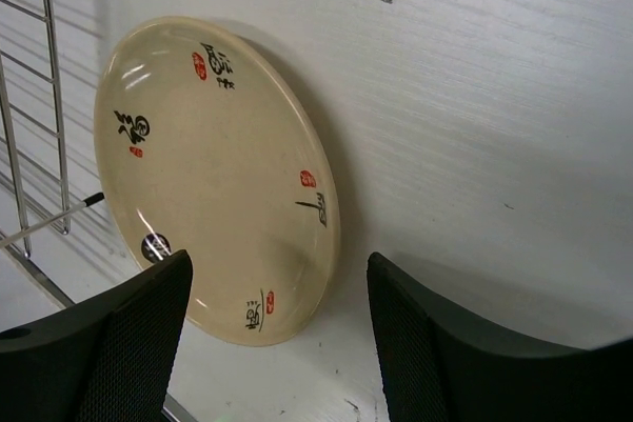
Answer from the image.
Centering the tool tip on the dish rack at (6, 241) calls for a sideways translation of 6.3 inches to the left.
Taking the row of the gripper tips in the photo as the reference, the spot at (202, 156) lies above it.
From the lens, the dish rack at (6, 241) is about 9.2 inches away.
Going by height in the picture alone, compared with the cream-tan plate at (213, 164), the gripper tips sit lower.
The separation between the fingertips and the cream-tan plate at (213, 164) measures 2.7 inches.
